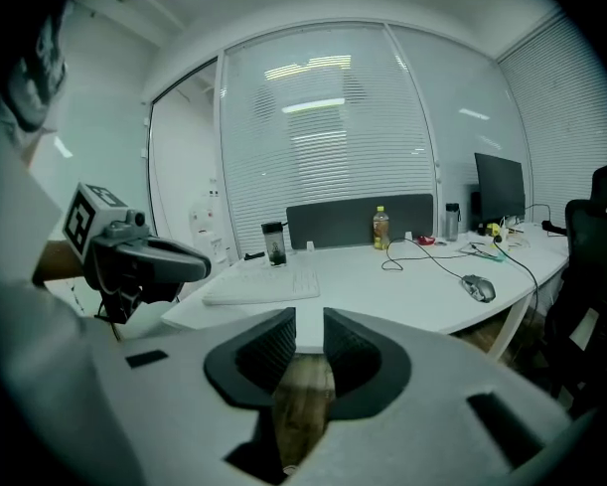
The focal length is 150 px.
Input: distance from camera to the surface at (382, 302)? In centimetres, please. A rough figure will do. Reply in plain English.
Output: The estimated depth of the surface at (382, 302) from the camera is 34 centimetres.
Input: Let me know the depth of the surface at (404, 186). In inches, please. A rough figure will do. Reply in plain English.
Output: The camera is separated from the surface at (404, 186) by 27 inches.
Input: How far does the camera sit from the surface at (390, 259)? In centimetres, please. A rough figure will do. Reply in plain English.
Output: The estimated depth of the surface at (390, 259) from the camera is 55 centimetres.
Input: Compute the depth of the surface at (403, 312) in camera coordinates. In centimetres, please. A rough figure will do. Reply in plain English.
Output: From the lens, the surface at (403, 312) is about 29 centimetres away.
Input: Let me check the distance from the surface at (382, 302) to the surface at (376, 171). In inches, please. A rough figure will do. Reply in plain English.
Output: The 3D distance between the surface at (382, 302) and the surface at (376, 171) comes to 26 inches.
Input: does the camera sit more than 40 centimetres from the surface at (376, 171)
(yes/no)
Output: yes
